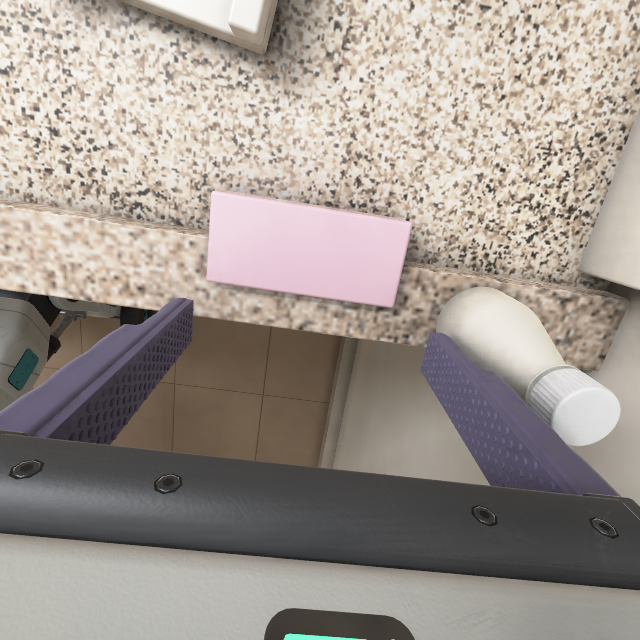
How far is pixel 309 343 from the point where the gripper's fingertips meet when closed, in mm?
1027

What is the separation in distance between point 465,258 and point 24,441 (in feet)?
0.767

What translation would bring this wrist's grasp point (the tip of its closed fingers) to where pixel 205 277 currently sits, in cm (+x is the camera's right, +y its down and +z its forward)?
(-6.3, -3.4, 1.3)

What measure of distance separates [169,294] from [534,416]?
0.639 ft

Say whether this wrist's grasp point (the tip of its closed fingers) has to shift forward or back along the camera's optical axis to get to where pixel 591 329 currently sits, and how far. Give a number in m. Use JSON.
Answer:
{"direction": "forward", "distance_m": 0.029}

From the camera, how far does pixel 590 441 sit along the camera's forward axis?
14.3 cm

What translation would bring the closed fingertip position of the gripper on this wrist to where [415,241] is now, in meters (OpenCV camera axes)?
(0.065, -0.058, 0.028)

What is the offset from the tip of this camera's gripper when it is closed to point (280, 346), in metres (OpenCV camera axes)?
(-0.125, 0.078, 1.026)

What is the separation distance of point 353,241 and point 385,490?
0.508 ft

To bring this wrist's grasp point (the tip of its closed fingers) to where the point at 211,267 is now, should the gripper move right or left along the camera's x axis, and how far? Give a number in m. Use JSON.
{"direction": "left", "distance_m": 0.056}

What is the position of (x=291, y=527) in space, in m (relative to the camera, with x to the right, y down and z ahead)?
(-0.005, 0.034, 0.062)

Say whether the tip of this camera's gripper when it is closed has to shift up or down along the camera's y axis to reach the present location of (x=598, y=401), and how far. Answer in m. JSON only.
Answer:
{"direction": "down", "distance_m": 0.021}

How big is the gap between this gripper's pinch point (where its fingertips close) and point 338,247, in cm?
5.1

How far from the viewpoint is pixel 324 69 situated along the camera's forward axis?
20.5cm

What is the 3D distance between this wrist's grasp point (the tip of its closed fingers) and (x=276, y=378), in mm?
1090

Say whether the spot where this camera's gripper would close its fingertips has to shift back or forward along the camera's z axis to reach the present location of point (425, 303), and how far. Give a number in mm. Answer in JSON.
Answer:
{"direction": "forward", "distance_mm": 21}

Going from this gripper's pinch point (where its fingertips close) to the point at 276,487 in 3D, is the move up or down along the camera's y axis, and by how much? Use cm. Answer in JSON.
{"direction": "down", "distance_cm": 2.2}

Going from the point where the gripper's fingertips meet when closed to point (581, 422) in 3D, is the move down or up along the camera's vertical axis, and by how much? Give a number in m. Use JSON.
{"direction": "down", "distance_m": 0.029}

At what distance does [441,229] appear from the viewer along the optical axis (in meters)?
0.234

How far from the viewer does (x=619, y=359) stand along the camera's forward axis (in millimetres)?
233
